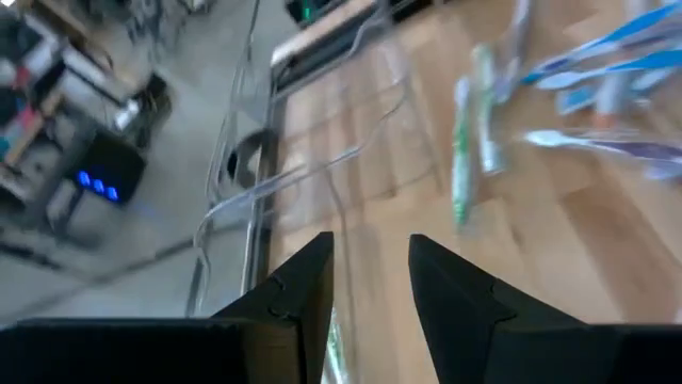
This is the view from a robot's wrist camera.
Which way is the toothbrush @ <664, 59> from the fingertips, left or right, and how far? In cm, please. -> 25.2 to the right
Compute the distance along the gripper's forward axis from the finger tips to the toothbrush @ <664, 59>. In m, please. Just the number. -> 0.205
